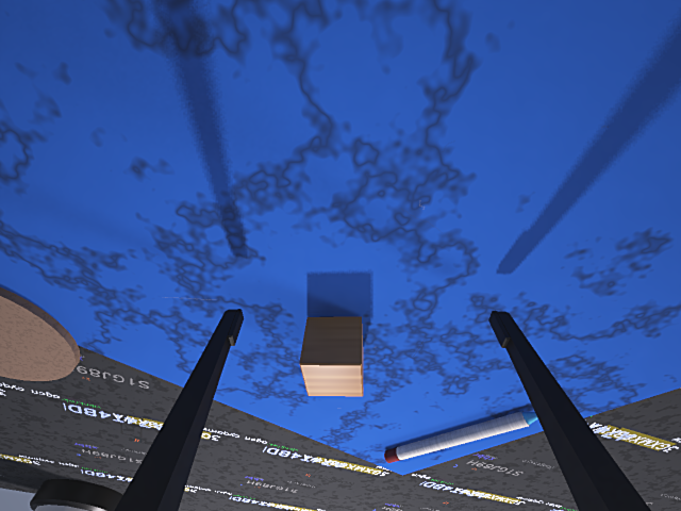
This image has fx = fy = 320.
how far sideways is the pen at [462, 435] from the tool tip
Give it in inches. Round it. Right 3 inches.
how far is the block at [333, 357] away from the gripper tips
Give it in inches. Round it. Approx. 1 inch.
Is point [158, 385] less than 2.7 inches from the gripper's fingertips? Nope.
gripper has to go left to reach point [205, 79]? Yep.
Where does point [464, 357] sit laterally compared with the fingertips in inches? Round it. Right 2 inches.
